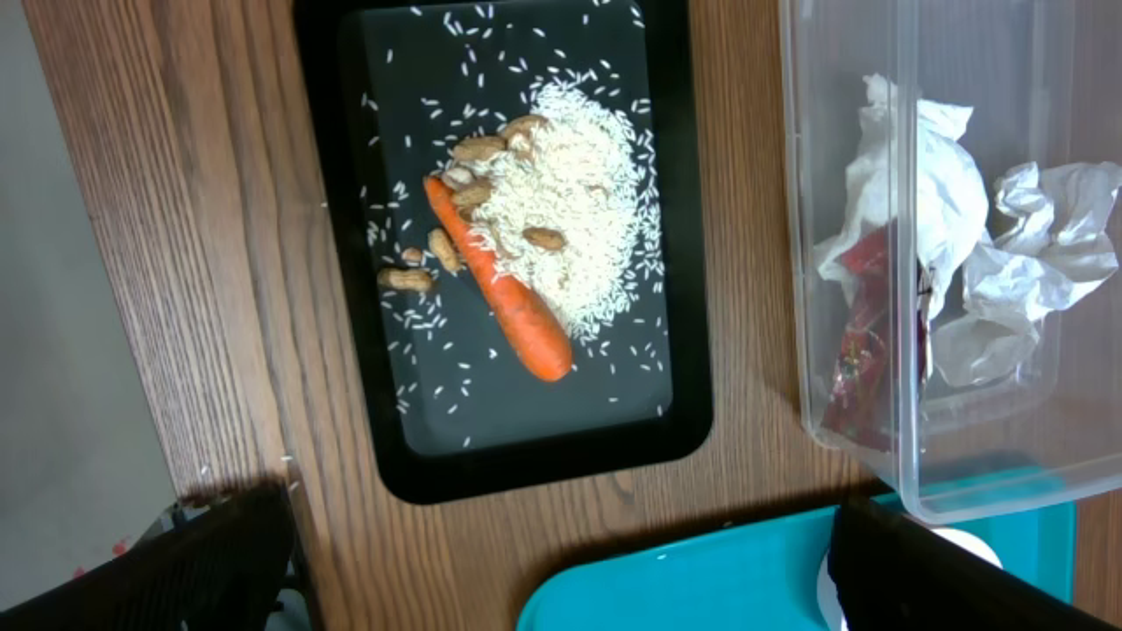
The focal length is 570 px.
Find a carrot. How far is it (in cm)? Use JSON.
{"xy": [535, 335], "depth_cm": 31.2}
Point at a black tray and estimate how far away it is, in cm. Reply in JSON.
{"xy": [532, 432], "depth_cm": 34.6}
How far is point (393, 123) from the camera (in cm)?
29.9
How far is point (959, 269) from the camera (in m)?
0.34
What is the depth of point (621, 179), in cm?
32.3
